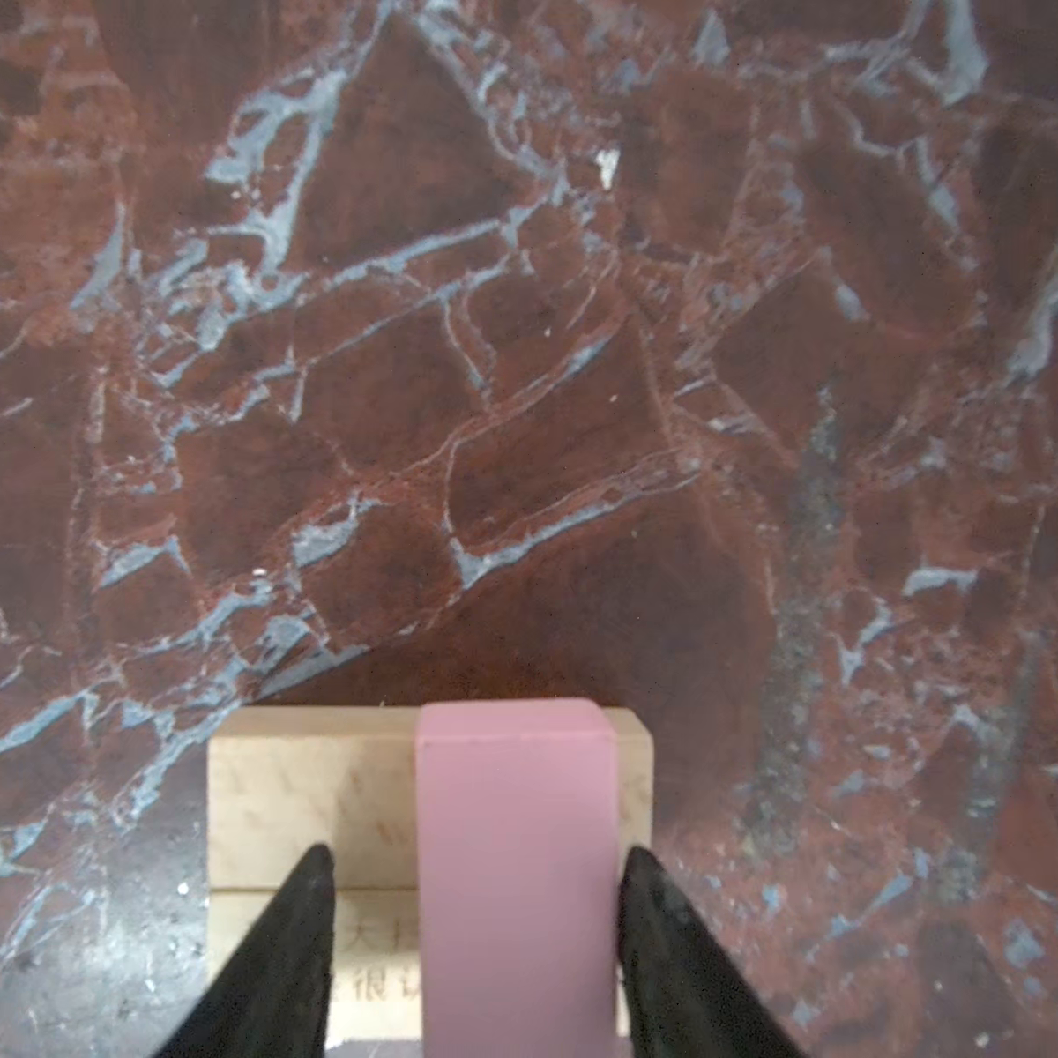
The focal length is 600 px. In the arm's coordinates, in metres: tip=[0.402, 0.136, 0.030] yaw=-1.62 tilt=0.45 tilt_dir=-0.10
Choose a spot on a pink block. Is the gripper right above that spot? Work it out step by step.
Pink block: at (518, 846)
Spot straight below the gripper: (464, 874)
Error right in the picture ≈ 0.008 m
Error up in the picture ≈ 0.007 m
Picture right, in the arm's axes = (cos(yaw), sin(yaw)) = (cos(-1.62), sin(-1.62)) = (-0.049, -0.999)
Picture up, in the arm's axes = (-sin(yaw), cos(yaw)) = (0.999, -0.049)
Move = error right × picture right + error up × picture up = 0.008 × (-0.049, -0.999) + 0.007 × (0.999, -0.049) = (0.007, -0.008) m
Target = tip + move = (0.402, 0.136) + (0.007, -0.008) = (0.409, 0.128) m
Length of the move = √(0.007² + (-0.008)²) = 0.011 m
Lined up (within 0.02 m)? 0.011 < 0.02, so yes
